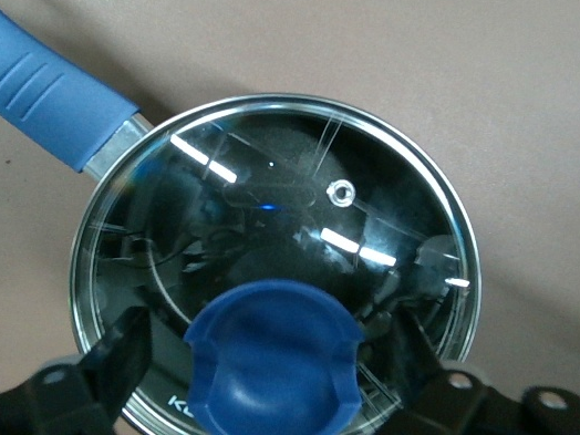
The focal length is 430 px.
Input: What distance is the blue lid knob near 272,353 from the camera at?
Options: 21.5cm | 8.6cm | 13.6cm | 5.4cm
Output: 13.6cm
